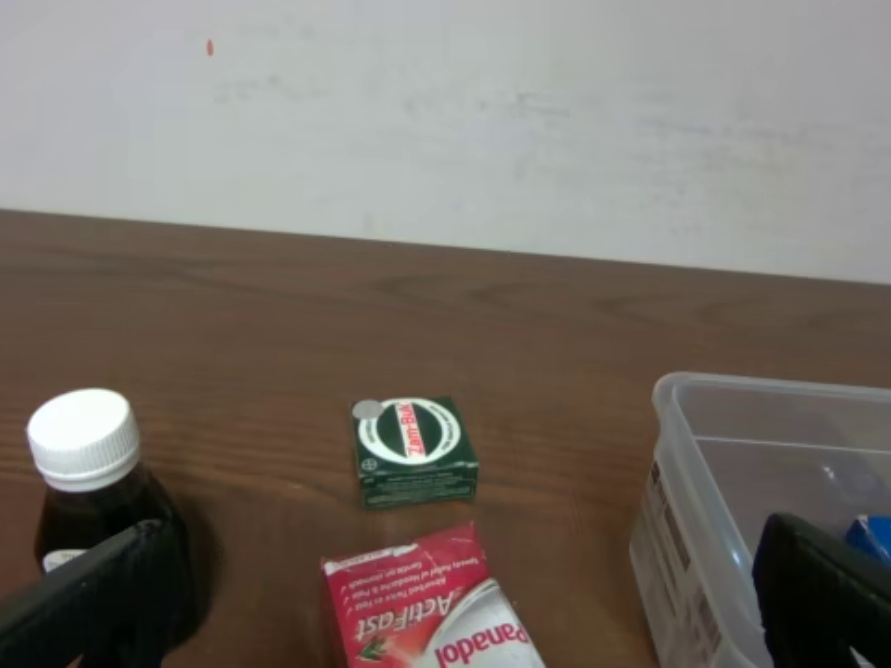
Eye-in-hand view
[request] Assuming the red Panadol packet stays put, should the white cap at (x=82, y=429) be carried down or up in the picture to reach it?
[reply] Down
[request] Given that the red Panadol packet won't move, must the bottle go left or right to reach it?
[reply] Right
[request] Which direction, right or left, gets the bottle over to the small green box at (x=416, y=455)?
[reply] Right
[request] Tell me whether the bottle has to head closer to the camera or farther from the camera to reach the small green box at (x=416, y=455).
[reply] Farther
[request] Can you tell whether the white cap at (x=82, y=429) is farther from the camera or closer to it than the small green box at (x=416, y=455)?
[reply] Closer
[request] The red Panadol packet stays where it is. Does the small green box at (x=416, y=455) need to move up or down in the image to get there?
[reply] Down
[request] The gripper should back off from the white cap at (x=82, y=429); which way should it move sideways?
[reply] Right
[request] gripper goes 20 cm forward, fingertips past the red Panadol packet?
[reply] Yes
